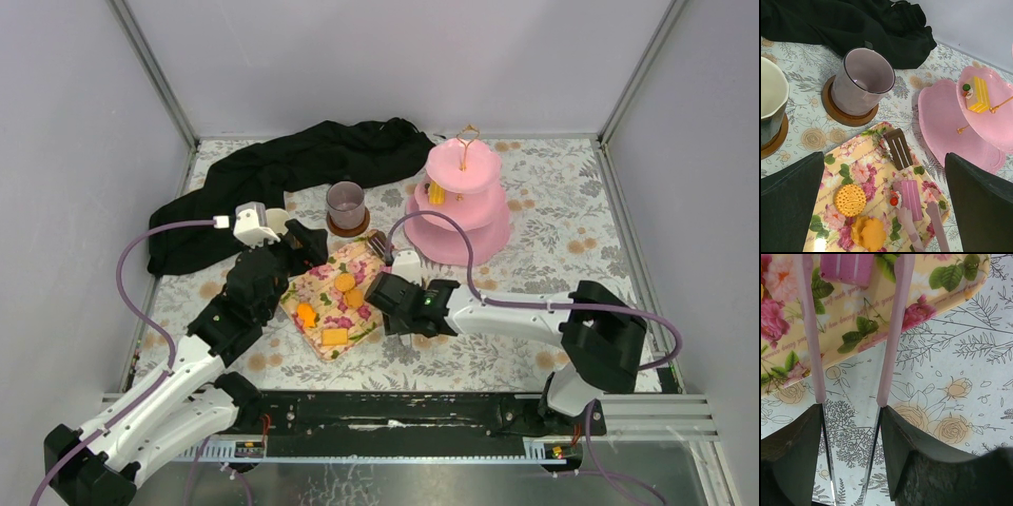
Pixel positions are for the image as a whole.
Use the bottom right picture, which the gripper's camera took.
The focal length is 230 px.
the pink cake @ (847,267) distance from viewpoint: 13.6 centimetres
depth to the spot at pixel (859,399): 19.5 centimetres
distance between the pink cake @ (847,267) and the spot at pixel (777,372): 10.2 centimetres
